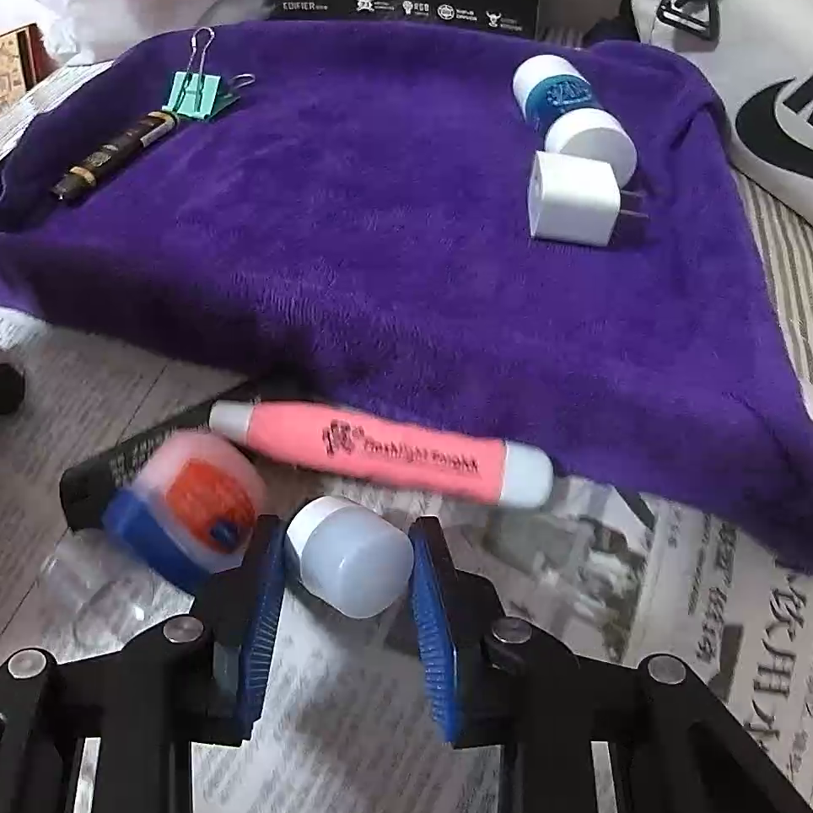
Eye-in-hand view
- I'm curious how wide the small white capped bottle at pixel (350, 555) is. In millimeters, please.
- Approx. 29 millimeters
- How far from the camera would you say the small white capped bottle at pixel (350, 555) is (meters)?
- Approx. 0.101 meters
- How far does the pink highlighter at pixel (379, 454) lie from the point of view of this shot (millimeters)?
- Approx. 124 millimeters
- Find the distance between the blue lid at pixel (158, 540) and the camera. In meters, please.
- Approx. 0.108 meters
